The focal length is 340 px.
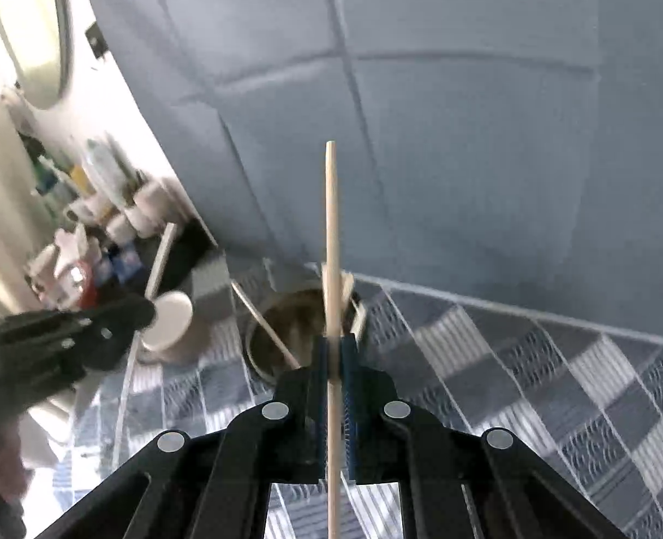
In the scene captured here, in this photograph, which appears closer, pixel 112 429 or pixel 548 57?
pixel 548 57

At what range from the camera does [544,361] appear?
13.44 inches

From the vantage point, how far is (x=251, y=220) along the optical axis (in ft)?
1.73

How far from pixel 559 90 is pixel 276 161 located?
12.63 inches

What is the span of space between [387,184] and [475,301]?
0.20 metres

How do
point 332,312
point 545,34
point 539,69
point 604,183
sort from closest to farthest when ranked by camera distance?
point 332,312
point 545,34
point 539,69
point 604,183

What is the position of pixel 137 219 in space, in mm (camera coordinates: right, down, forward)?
(-389, -99, 593)

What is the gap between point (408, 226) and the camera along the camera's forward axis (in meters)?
0.38

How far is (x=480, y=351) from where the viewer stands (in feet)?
1.25

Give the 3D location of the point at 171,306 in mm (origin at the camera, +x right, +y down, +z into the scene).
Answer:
(-250, 59, 482)

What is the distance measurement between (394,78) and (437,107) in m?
0.04

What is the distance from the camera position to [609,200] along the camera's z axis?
0.721 feet

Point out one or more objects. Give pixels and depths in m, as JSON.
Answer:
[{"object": "wooden chopstick", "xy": [332, 226], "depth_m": 0.139}]

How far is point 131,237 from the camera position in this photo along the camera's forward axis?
0.62m

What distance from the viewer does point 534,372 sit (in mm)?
338

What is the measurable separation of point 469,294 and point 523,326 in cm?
8.7

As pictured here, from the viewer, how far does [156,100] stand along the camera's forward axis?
1.329 feet

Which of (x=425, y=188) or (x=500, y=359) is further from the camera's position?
(x=500, y=359)
